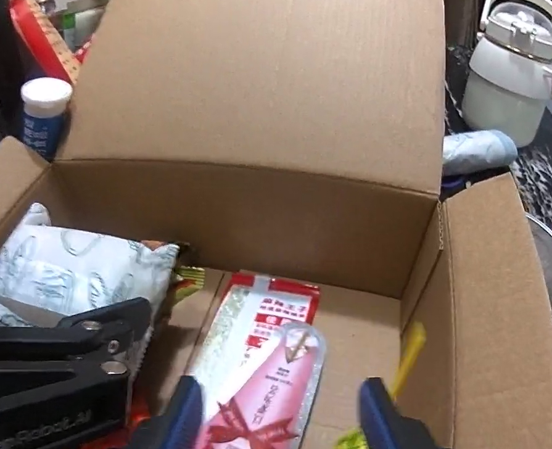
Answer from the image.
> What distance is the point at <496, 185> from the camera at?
Approx. 13.4 cm
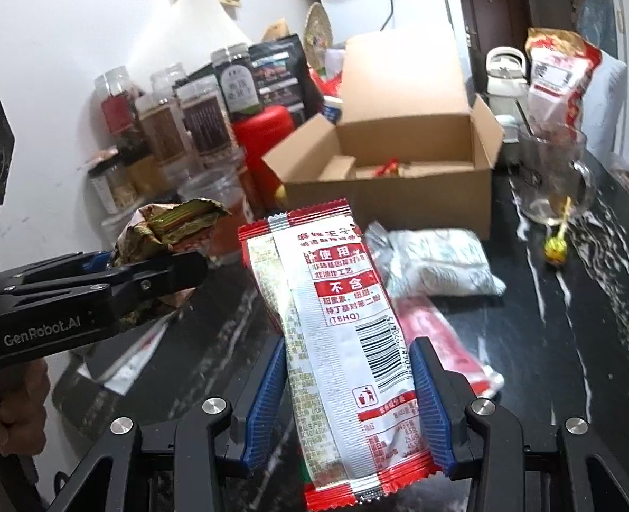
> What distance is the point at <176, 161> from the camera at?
Approx. 41.9 cm
